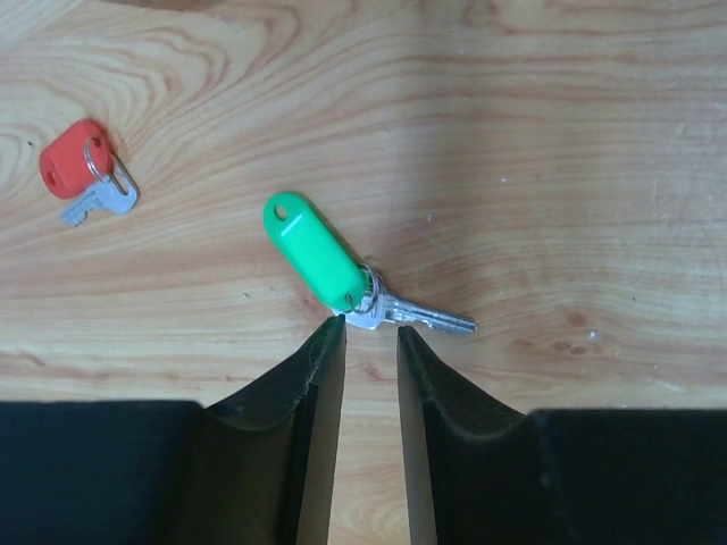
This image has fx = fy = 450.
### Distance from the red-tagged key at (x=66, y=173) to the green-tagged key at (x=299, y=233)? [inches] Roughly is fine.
4 inches

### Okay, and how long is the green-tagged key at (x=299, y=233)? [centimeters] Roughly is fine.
5 centimeters

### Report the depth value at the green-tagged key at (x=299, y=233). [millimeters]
157 millimeters

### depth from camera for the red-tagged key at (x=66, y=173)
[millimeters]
187 millimeters

